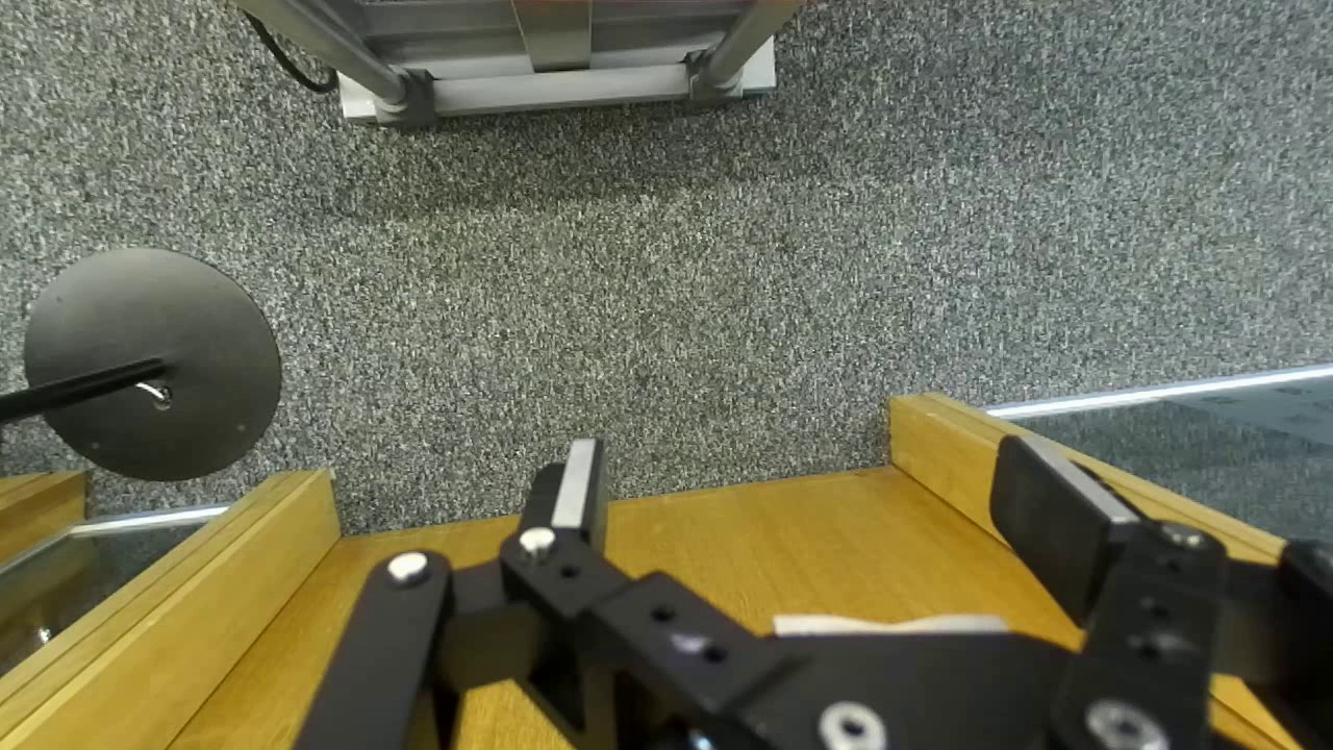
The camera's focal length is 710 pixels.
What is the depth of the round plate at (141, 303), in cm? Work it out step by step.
Physical span ≈ 34.7 cm
Opposite edges: (153, 250), (153, 479)
Apparent span = 479 - 250 = 229 px
Depth = focal length · physical span / apparent span = 710 · 34.7 / 229 = 107.6 cm
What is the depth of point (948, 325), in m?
1.183
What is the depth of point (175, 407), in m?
1.073
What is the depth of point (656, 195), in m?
1.096
